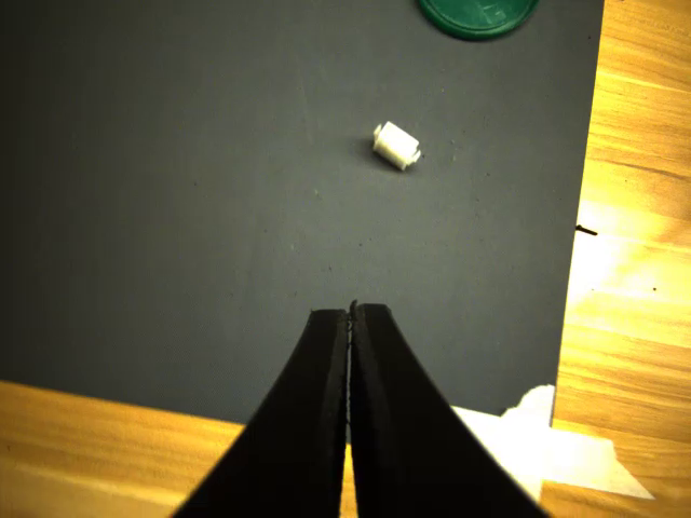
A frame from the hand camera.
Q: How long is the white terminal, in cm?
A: 2.4 centimeters end to end.
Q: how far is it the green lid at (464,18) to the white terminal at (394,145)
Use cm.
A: Around 9.0 centimeters.
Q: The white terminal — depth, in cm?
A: About 31.5 centimeters.
